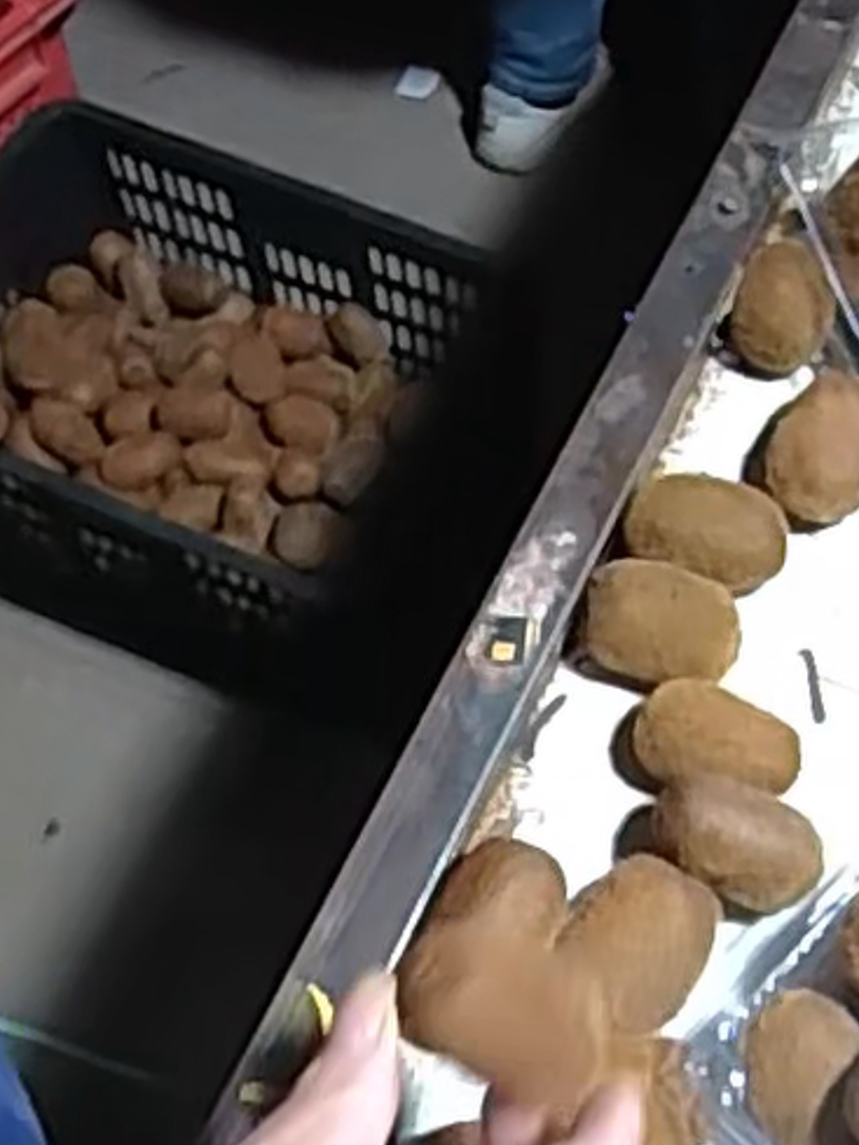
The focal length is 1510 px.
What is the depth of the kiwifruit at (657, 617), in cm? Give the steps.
Endpoints: (576, 627), (741, 627)
Physical size: about 5.9 cm
Size in pixels = 741 - 576 = 165 px
Distance = focal length * physical size / size in pixels = 1510 * 5.9 / 165 = 54.0 cm
